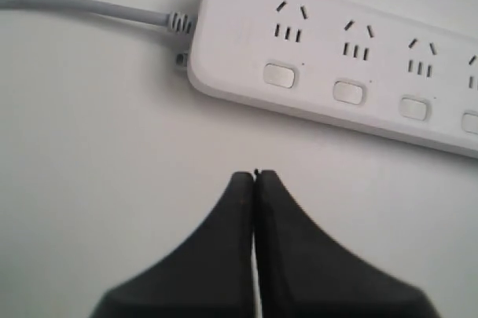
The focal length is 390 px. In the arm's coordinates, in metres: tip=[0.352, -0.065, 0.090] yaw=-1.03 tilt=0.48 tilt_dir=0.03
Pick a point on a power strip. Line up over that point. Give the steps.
Power strip: at (278, 47)
Spot straight below the gripper: (206, 177)
Gap right in the picture ~ 0.035 m
Gap up in the picture ~ 0.072 m
Picture right, in the arm's axes = (cos(yaw), sin(yaw)) = (cos(-1.03), sin(-1.03)) = (0.515, -0.857)
Picture up, in the arm's axes = (-sin(yaw), cos(yaw)) = (0.857, 0.515)
Move = gap right * picture right + gap up * picture up = 0.035 * (0.515, -0.857) + 0.072 * (0.857, 0.515) = (0.080, 0.007) m
Target = tip + move = (0.352, -0.065) + (0.080, 0.007) = (0.432, -0.058) m
Distance to move = sqrt(0.080**2 + 0.007**2) = 0.080 m
Lined up to begin with (within 0.02 m)? 0.080 >= 0.02, so no
